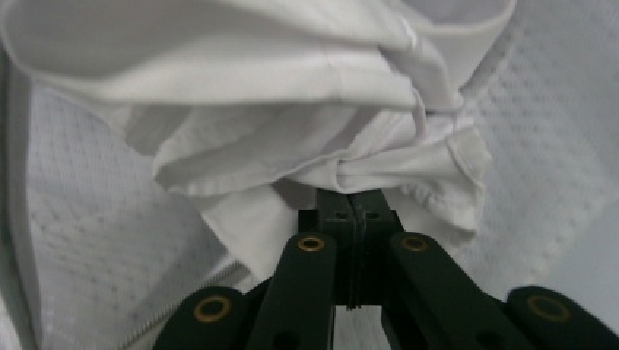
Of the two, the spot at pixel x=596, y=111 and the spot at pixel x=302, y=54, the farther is the spot at pixel x=596, y=111.
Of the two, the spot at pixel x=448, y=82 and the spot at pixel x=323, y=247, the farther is the spot at pixel x=448, y=82.
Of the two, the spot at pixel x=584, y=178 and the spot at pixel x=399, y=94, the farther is the spot at pixel x=584, y=178.
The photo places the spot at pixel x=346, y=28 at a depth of 8.8 cm.
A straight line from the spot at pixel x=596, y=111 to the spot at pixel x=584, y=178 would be 2.8 cm long.
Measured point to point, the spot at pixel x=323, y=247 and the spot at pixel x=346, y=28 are 6.1 cm apart.
